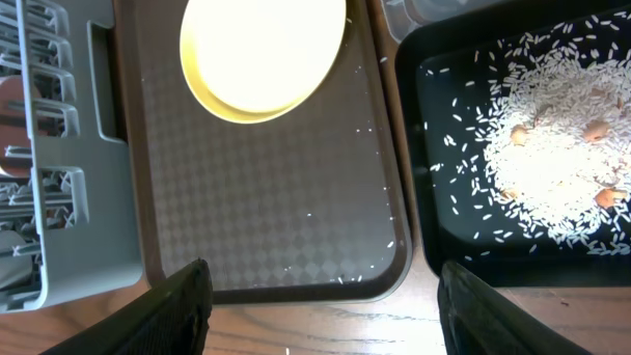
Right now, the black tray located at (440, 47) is 0.23 meters from the gripper tips.
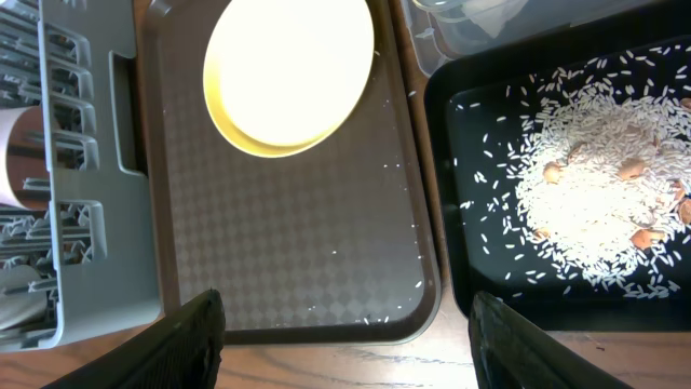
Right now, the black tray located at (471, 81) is 0.23 meters from the gripper tips.
